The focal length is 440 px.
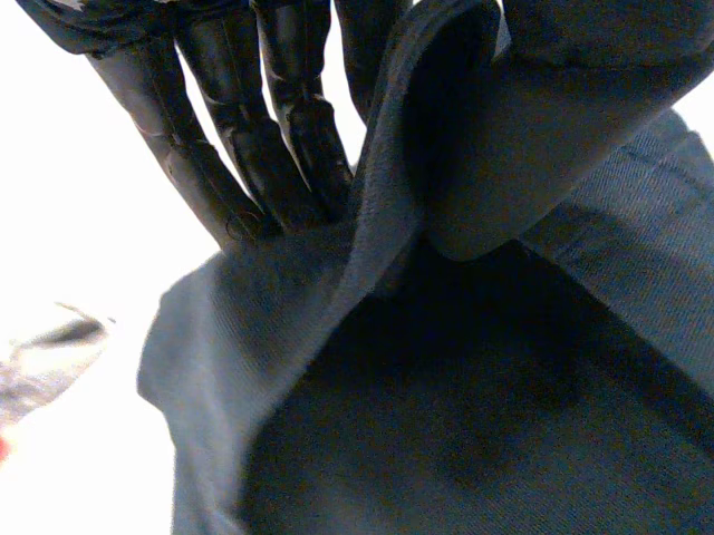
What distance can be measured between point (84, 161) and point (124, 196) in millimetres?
63

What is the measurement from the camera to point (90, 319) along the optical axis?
0.463 metres

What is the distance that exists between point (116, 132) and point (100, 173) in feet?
0.190

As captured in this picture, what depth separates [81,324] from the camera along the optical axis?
449 millimetres

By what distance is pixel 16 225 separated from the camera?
1.773 ft

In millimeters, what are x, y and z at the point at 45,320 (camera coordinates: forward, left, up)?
(463, 333, -53)

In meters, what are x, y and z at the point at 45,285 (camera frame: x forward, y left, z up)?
(0.574, 0.413, -0.019)

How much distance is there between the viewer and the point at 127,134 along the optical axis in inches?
22.63

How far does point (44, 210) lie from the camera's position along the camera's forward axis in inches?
21.70

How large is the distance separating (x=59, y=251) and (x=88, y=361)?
229 millimetres

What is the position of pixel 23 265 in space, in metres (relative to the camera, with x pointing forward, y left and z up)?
(0.556, 0.428, 0.007)

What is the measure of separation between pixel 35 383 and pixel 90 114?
33.5 cm

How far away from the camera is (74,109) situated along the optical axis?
1.765ft

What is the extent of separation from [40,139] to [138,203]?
130mm

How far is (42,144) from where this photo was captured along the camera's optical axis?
0.532 metres

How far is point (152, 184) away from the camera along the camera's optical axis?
23.86 inches

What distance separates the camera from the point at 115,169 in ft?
1.899
